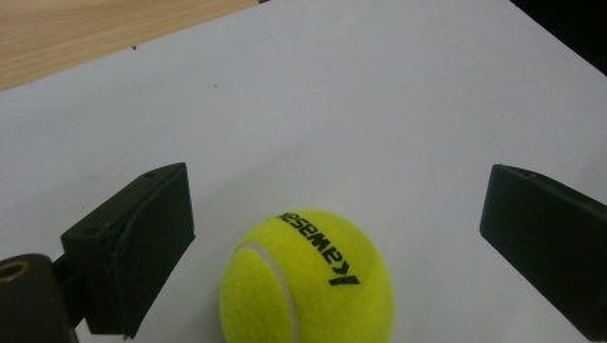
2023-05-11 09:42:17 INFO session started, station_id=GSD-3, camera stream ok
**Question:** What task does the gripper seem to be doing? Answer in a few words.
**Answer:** Reaching to grasp a tennis ball

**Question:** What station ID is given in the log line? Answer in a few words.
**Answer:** GSD-3

**Question:** distance from camera to point (x=295, y=283)? Answer in centimeters.
**Answer:** The camera sees point (x=295, y=283) at a depth of 9.6 cm.

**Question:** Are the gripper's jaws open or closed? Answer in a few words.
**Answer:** Open

**Question:** Point (x=98, y=202) vs the ball at (x=308, y=280), which is nearer the lens?
**Answer:** Comparing point (x=98, y=202) with the ball at (x=308, y=280), the nearer to the camera is the ball at (x=308, y=280).

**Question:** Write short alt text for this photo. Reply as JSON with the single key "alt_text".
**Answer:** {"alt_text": "A yellow tennis ball on a white surface between two dark gripper jaws"}

